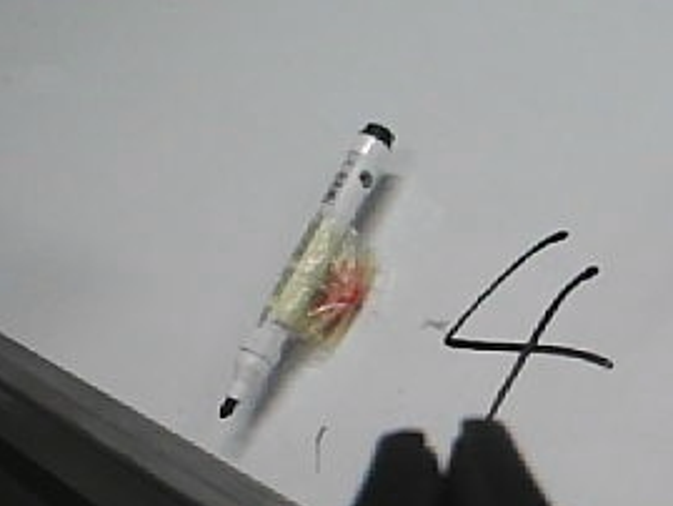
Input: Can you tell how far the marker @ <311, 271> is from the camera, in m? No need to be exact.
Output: It's 0.47 metres away.
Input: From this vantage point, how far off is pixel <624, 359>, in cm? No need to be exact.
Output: 39 centimetres or so.
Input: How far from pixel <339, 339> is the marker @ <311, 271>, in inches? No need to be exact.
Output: Just about 1 inch.
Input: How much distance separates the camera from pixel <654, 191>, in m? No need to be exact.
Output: The camera is 0.42 metres from pixel <654, 191>.
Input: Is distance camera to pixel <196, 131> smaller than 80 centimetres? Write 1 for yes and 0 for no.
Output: 1
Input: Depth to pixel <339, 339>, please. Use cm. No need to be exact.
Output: Looks like 47 centimetres.
